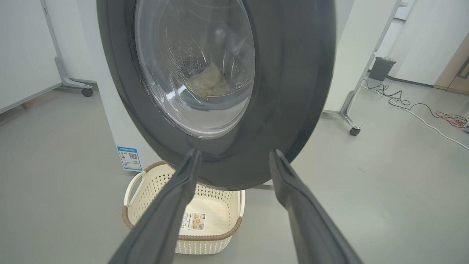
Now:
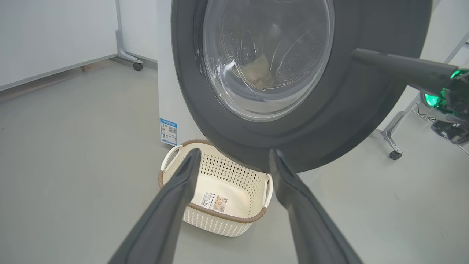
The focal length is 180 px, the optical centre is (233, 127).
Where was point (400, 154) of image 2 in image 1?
[358, 130]
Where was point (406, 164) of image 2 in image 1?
[365, 137]
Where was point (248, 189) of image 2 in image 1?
[225, 198]
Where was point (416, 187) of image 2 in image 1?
[378, 157]
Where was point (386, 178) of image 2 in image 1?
[351, 155]
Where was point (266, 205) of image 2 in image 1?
[241, 214]
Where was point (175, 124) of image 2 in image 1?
[134, 150]
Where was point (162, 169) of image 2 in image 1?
[125, 204]
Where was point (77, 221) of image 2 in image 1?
out of view
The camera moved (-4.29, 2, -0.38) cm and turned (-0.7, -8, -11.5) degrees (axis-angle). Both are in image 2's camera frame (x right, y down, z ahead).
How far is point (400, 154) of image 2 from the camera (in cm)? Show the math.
Same point in image 1: (358, 130)
Lens distortion: too large to triangulate
Depth ≈ 99.8 cm
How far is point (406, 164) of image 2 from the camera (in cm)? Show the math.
Same point in image 1: (365, 137)
Lens distortion: too large to triangulate
Depth ≈ 101.0 cm
